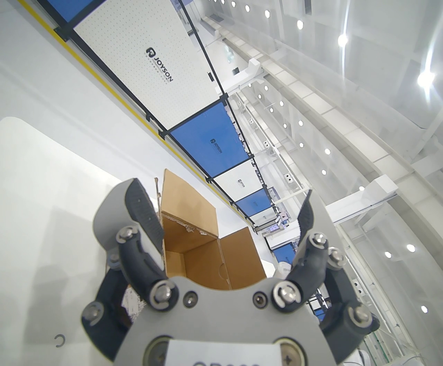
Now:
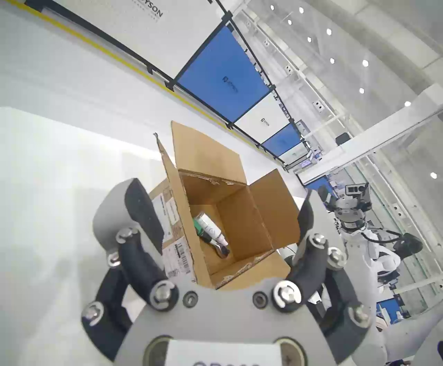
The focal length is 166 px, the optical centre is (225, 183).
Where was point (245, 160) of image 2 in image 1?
[218, 215]
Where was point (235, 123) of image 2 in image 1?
[214, 179]
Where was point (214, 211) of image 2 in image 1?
[181, 261]
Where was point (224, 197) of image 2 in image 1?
[194, 247]
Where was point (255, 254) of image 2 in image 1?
hidden
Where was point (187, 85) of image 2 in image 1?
[177, 138]
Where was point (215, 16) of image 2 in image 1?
[213, 92]
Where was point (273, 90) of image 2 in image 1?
[251, 158]
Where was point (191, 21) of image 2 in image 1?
[195, 92]
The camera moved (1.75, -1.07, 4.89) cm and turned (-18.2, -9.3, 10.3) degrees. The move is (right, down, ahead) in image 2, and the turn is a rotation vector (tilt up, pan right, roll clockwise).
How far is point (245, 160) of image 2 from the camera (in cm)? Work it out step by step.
Match in image 1: (218, 215)
Lens distortion: small
With the camera's turn undone = (218, 215) rotated by (18.2, 9.3, -10.3) degrees = (246, 160)
Disparity in x = 246 - 245 = 1 px, too small to triangulate
Depth ≈ 324.1 cm
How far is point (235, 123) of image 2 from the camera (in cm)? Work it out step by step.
Match in image 1: (214, 179)
Lens distortion: small
With the camera's turn undone = (214, 179) rotated by (18.2, 9.3, -10.3) degrees = (236, 124)
Disparity in x = 236 - 235 = 1 px, too small to triangulate
Depth ≈ 343.1 cm
